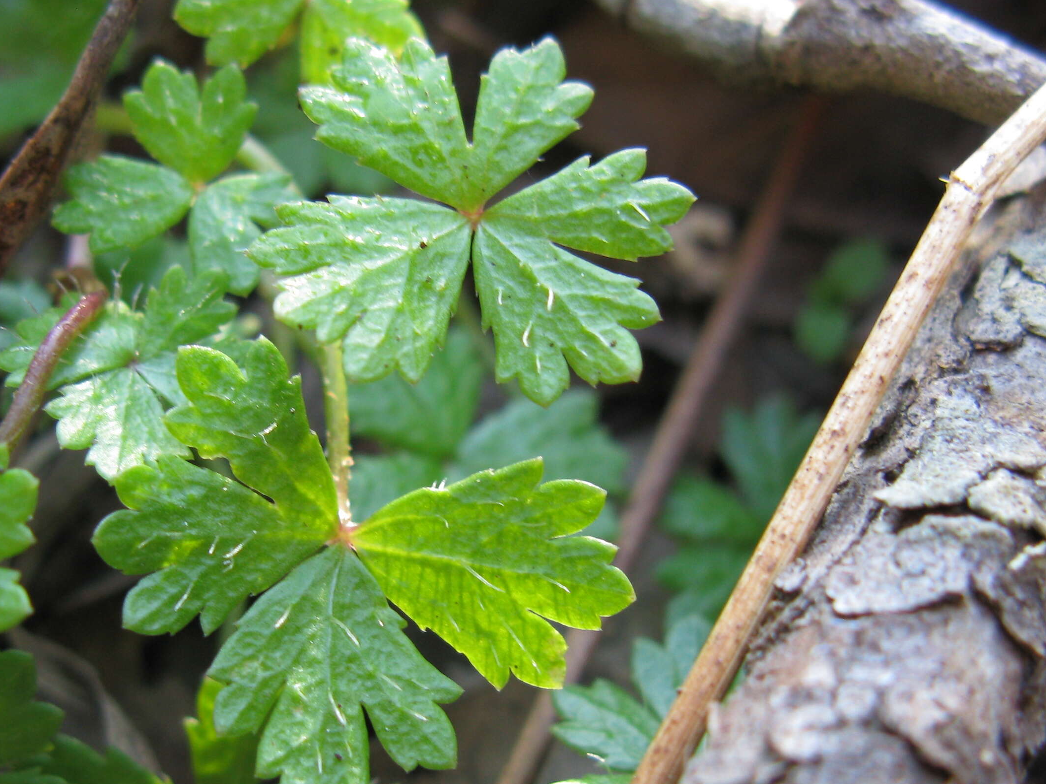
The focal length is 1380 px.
[request] Determine whether the green lobed leaf near (511,238) is narrower than 1 cm. Yes or no?
[reply] no
[request] I'd like the distance from the camera to the green lobed leaf near (511,238). Measure in cm.
[reply] 9
[request] What distance is there between the green lobed leaf near (511,238) and the thin bare stick near (18,191) (cm)?
[reply] 3
